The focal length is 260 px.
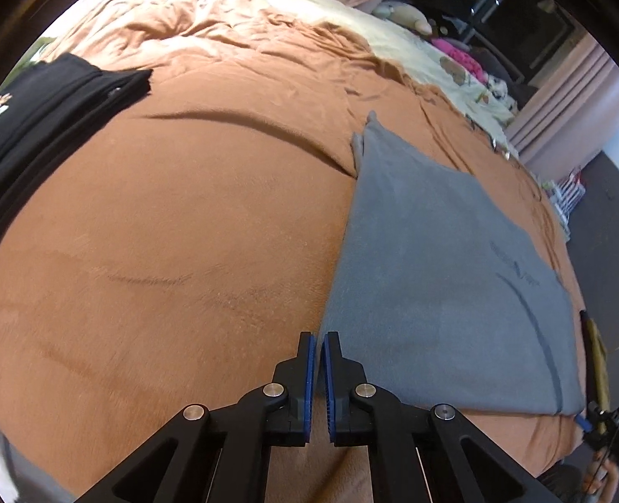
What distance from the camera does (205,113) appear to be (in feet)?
0.687

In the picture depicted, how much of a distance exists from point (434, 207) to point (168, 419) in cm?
29.8

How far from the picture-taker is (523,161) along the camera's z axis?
1.207 metres

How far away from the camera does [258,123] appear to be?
8.81 inches

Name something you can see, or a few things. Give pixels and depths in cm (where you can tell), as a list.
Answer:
- black folded garment (43, 116)
- grey folded garment (440, 275): 20.7 cm
- orange blanket (168, 232): 14.3 cm

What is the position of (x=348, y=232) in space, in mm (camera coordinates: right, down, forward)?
(29, -14, 192)

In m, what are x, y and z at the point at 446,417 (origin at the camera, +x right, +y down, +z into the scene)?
(0.041, 0.049, 0.057)

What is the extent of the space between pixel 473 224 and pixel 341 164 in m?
0.193

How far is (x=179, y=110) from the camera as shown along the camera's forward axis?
0.204m

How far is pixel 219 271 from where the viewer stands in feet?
0.471

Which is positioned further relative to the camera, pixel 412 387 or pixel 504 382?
pixel 504 382

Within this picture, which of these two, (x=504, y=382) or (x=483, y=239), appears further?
(x=483, y=239)

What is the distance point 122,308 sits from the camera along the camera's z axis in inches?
4.29

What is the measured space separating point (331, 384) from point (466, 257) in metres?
0.229

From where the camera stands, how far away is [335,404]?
0.071m

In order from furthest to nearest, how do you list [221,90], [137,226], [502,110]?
1. [502,110]
2. [221,90]
3. [137,226]

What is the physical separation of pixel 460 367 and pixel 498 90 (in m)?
1.853

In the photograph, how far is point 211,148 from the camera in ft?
0.639
